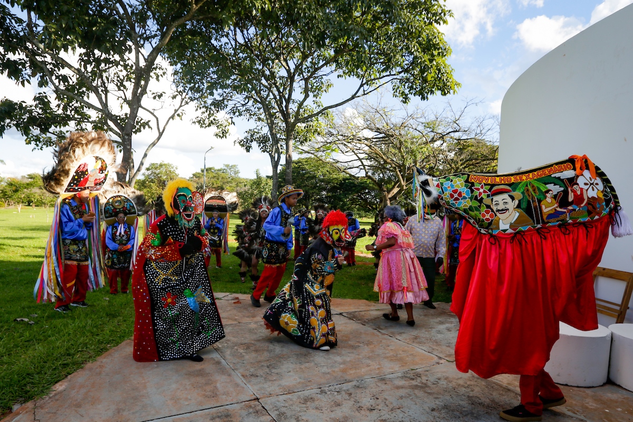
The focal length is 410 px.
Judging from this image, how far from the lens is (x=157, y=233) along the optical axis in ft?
12.8

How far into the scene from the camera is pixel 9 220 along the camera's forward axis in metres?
28.7

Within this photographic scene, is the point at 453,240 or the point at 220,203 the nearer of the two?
the point at 453,240

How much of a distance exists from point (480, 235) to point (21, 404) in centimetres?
377

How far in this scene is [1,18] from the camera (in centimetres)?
789

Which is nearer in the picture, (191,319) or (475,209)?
(475,209)

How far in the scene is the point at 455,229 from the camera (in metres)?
7.89

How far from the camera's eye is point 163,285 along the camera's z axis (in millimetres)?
4020

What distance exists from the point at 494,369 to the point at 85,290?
5.46 m

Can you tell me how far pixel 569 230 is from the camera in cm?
295

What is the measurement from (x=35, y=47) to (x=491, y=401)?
10310 millimetres

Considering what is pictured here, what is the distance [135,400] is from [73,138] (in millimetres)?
3590

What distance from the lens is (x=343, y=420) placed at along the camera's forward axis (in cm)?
299

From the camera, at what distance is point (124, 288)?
23.3ft

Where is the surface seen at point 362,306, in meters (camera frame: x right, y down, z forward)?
(0.74, 1.55, 6.61)

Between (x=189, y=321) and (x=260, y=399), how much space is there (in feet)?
4.16

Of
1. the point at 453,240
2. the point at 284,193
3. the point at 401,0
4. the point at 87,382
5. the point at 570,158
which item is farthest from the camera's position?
the point at 401,0

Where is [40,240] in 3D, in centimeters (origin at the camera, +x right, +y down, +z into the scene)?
(-1077, 116, 1586)

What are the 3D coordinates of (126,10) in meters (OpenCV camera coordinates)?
(-4.09, -4.31, 8.73)

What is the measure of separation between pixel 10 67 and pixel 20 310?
527 cm

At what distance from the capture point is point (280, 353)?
436cm

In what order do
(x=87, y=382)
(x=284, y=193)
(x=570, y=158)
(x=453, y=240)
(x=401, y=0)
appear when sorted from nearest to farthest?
(x=570, y=158) → (x=87, y=382) → (x=284, y=193) → (x=453, y=240) → (x=401, y=0)

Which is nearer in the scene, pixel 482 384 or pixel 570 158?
pixel 570 158
